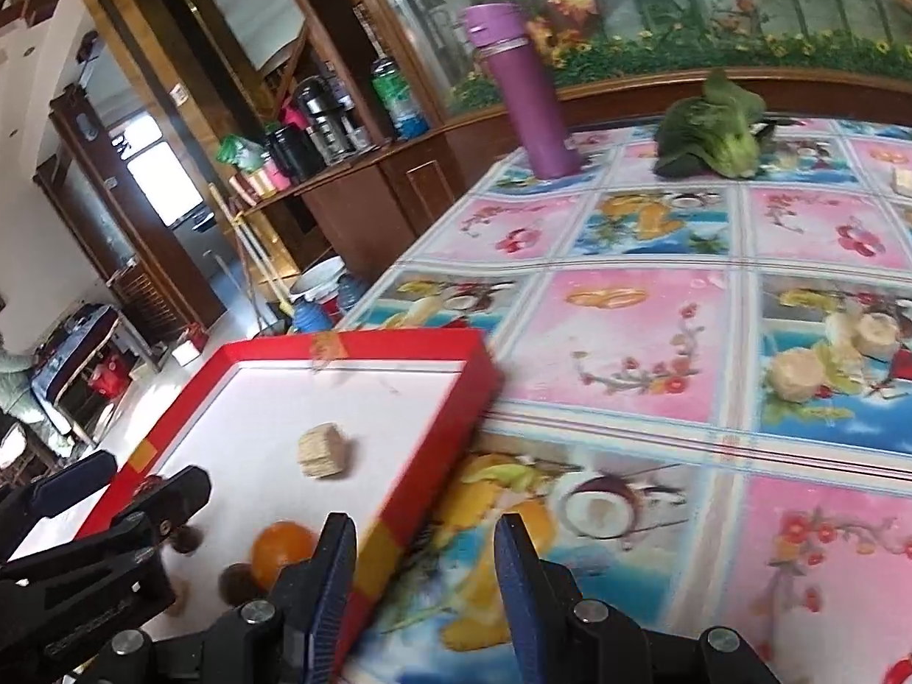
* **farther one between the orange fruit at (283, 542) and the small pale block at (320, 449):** The small pale block
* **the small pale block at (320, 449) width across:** 2.7 centimeters
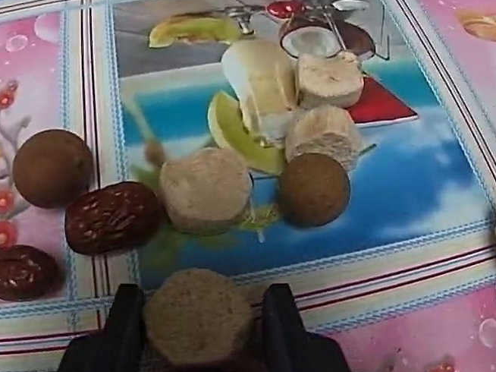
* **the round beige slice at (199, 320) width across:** 2.5 centimeters
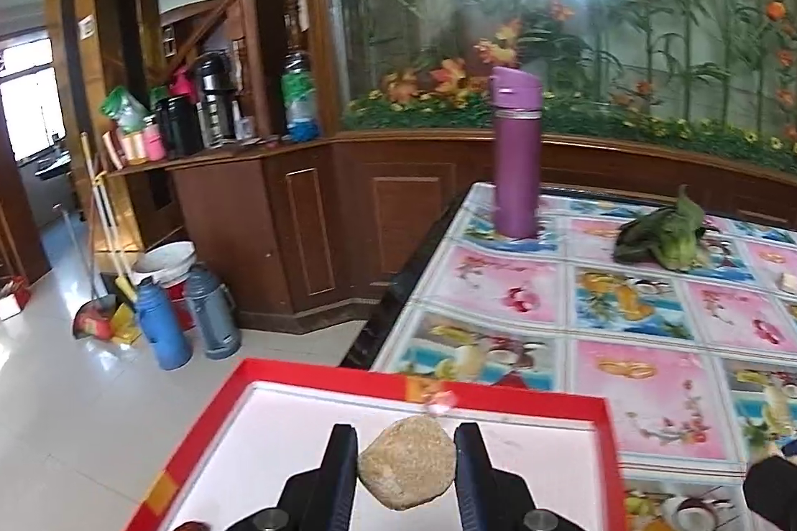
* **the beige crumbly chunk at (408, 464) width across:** 2.5 centimeters
